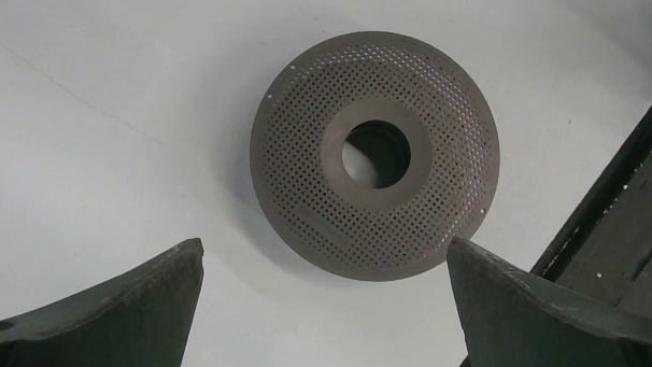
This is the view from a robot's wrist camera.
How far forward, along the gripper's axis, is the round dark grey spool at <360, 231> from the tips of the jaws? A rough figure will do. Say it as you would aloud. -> one hundred millimetres
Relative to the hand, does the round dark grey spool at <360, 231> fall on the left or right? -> right
